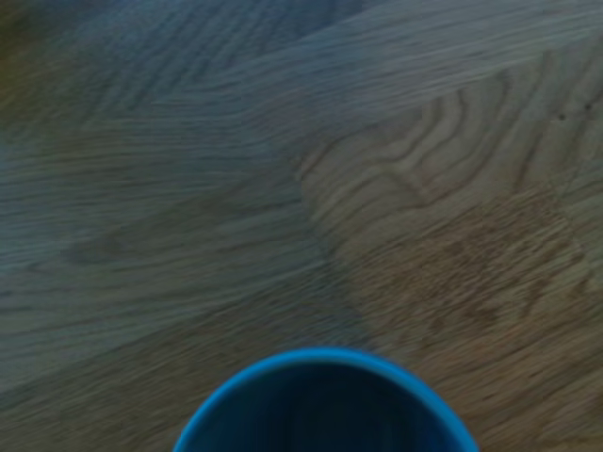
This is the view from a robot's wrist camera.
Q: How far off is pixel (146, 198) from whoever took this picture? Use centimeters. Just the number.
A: 25.5
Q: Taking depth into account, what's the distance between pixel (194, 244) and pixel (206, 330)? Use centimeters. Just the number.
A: 3.8
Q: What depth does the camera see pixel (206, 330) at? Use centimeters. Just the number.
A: 24.4
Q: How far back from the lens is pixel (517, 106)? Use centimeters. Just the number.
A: 24.2
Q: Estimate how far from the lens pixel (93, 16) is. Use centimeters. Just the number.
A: 27.0
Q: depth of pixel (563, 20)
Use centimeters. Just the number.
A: 24.4
